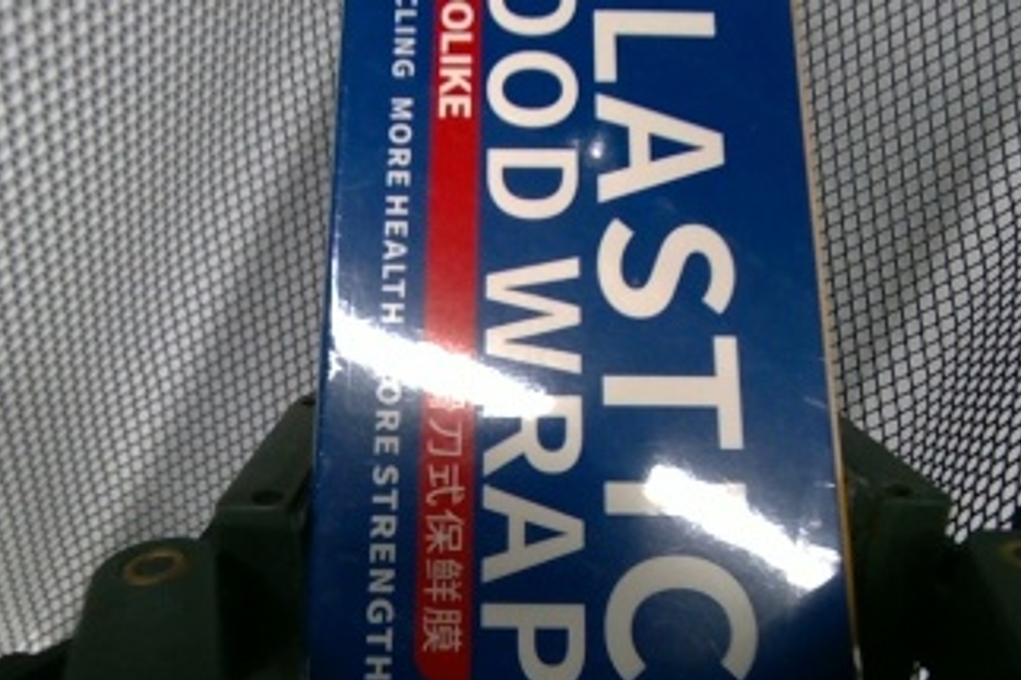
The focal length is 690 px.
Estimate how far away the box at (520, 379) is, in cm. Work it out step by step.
True size ≈ 5.2 cm
Edge pixels: (324, 379), (826, 379)
Size in the image = 826 - 324 = 502 px
Distance = focal length * true size / size in the image = 690 * 5.2 / 502 = 7.1 cm
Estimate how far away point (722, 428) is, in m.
0.069
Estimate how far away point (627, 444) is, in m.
0.069
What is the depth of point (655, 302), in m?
0.072
